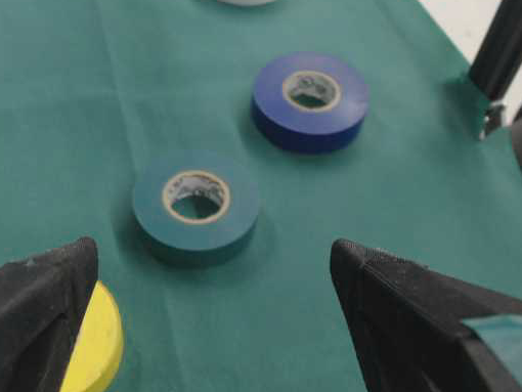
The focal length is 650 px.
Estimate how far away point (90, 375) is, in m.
0.299
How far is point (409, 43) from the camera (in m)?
0.475
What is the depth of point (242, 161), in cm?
40.5
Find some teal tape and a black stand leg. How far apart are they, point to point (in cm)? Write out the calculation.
Teal tape: pixel (197, 209), depth ≈ 38.0 cm
Black stand leg: pixel (504, 38), depth ≈ 37.7 cm
Offset in the image plane ≈ 20.4 cm
Depth offset = 38.0 - 37.7 = 0.3 cm
Distance = sqrt(offset in the image plane^2 + depth offset^2) = sqrt(20.4^2 + 0.3^2) = 20.4 cm
